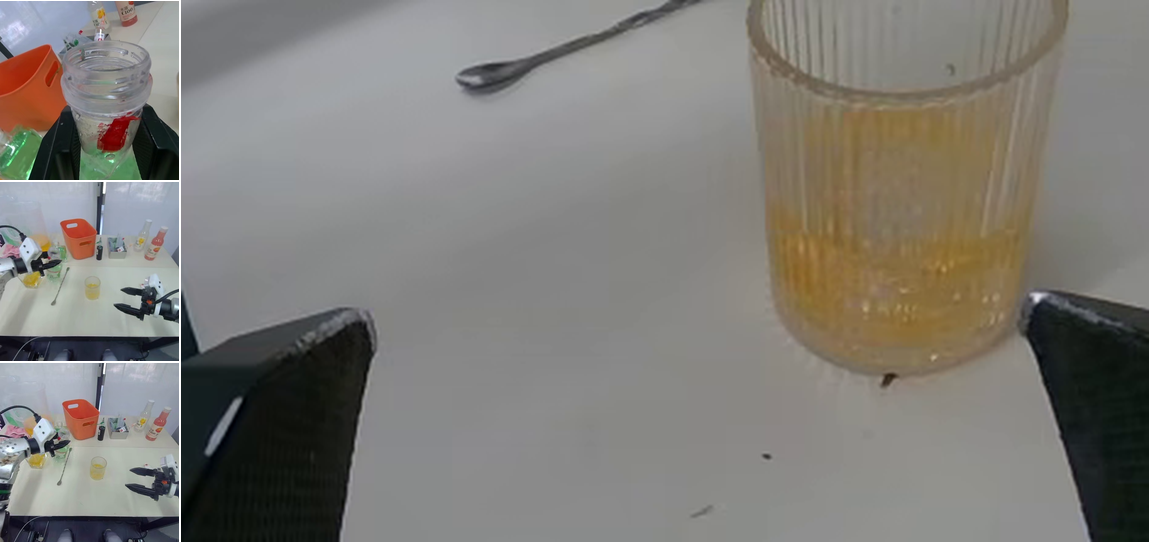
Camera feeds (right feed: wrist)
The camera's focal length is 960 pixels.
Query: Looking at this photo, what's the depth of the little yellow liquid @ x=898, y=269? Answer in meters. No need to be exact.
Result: ~0.24 m
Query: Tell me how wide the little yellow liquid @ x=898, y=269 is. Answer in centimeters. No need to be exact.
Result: ~6 cm
